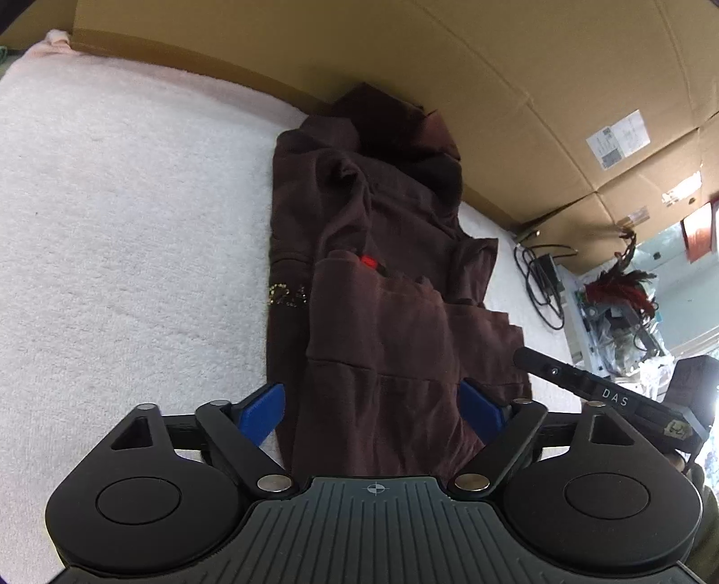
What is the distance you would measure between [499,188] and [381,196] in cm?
21.9

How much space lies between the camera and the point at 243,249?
21.0cm

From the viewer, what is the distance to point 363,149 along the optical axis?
31.6cm

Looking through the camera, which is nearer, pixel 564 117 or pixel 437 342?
pixel 437 342

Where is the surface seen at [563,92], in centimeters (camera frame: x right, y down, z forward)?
(20.2, -22.4, 25.9)

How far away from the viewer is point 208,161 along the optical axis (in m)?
0.218

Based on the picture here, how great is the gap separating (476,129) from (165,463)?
0.386 meters

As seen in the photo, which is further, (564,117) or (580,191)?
(580,191)

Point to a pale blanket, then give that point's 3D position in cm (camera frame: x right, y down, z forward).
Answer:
[135, 202], at (-15.4, -6.6, 17.0)

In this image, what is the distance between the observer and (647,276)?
53.2 centimetres

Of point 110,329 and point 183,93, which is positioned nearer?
point 110,329

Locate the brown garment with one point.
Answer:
(373, 270)

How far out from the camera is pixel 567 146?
33.0cm

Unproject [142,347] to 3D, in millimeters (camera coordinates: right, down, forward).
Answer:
(-122, 23, 146)

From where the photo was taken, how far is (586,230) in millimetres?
505

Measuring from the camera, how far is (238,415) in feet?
0.323

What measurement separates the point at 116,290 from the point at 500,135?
15.34 inches

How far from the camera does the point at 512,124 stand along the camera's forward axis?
1.018 ft

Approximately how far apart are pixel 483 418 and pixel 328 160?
0.713ft
